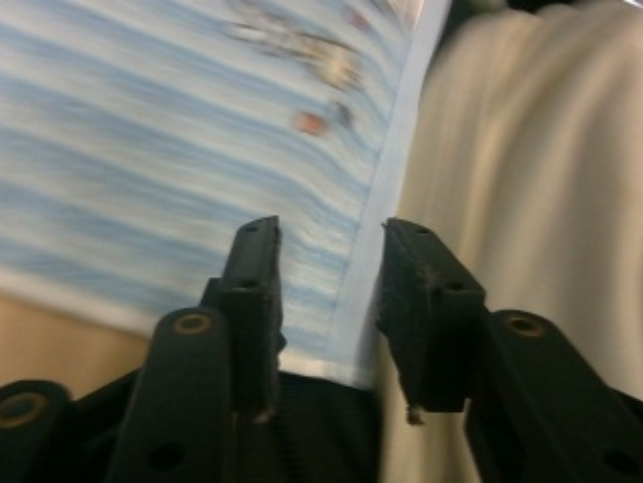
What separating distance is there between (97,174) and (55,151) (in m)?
0.017

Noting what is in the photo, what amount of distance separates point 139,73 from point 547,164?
17.1 cm

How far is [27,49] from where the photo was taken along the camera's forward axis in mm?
157

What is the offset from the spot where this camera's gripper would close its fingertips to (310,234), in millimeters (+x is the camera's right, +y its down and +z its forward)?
(-6, -10, 63)

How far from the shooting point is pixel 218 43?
0.590ft

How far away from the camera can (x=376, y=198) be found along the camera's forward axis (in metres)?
0.191

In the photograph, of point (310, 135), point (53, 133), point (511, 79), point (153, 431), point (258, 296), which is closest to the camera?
point (153, 431)

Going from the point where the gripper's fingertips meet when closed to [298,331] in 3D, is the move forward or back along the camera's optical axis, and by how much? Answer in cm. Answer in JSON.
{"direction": "forward", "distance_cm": 5.4}

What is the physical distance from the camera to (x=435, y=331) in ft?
0.253

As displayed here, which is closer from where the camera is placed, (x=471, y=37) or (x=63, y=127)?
(x=63, y=127)

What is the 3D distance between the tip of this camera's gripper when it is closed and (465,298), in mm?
44

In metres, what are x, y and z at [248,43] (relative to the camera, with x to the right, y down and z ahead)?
(-0.032, -0.085, 0.184)

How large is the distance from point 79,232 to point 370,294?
113 millimetres

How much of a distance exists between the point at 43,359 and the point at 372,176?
0.471ft

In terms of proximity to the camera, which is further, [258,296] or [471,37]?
[471,37]

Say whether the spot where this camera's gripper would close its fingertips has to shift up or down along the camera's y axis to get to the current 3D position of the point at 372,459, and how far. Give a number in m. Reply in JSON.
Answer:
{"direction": "down", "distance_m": 0.074}

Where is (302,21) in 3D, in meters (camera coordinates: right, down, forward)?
(-0.009, -0.098, 0.194)

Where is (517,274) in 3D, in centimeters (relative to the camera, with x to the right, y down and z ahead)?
(7.9, 1.4, 18.3)

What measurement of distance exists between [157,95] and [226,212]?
0.054 meters

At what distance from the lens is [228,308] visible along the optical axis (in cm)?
7.6

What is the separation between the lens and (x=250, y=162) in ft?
0.572

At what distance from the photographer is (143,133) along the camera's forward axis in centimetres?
16.3

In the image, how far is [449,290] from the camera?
7.6 cm

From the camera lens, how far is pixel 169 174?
0.537 ft

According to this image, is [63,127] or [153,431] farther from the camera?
[63,127]

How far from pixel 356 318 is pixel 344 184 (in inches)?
2.21

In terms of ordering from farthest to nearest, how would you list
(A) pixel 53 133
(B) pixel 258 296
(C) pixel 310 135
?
(C) pixel 310 135 > (A) pixel 53 133 > (B) pixel 258 296
